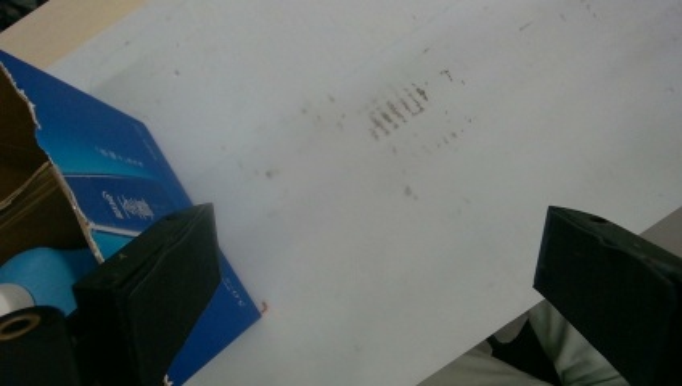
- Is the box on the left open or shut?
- The box is open.
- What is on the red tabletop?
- The tabletop is white, not red; it has brownish marks on it.
- Find the difference in distance from the camera, the spot at pixel (528,161) versus the blue box at (121,188). Reply in plain English.
- Roughly 9cm farther from the camera.
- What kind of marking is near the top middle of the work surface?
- A patch of short, brownish parallel smudges
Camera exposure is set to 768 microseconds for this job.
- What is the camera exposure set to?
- 768 microseconds
